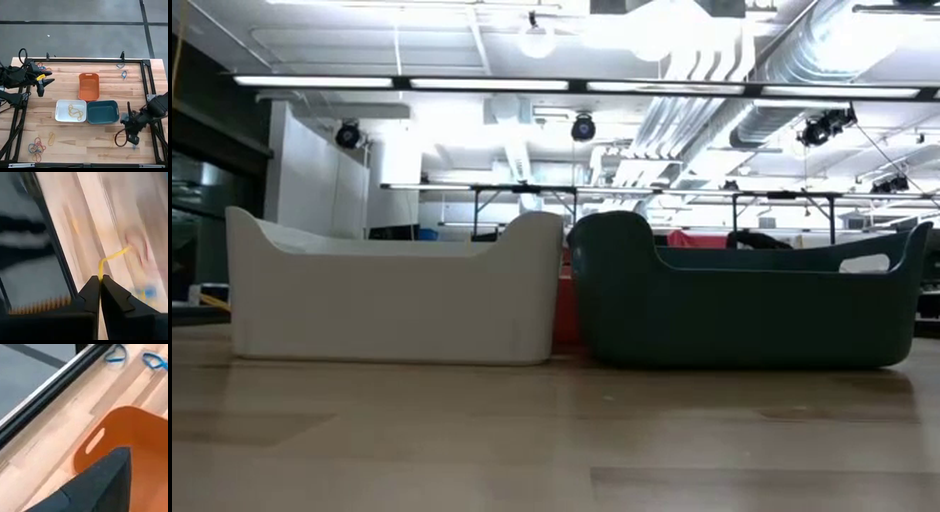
- how far is the spot at [88, 363] from the orange basket at [159, 473] in real life
- Around 0.293 m.
- Measure the spot at [27, 363] to the spot at [107, 462], straight line.
- Best guess: 2.200 m.
- Which of the spot at [27, 363] and the orange basket at [159, 473] is at the greater distance from the camera?
- I think the spot at [27, 363].
